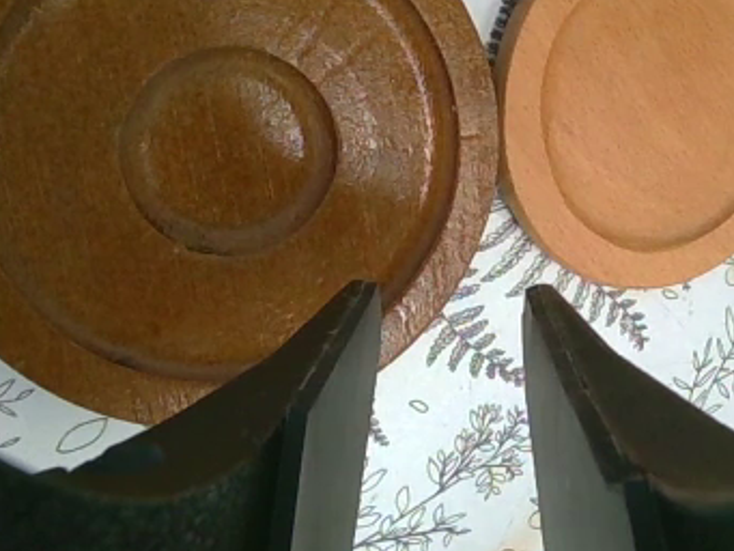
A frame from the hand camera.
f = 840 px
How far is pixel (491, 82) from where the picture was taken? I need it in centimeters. 17.9 cm
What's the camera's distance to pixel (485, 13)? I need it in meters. 0.176 m
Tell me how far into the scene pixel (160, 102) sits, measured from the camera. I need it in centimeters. 15.8 cm
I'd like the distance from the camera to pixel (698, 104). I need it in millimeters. 190 mm
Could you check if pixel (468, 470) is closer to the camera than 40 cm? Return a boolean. true
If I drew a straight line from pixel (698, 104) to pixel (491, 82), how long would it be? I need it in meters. 0.053 m
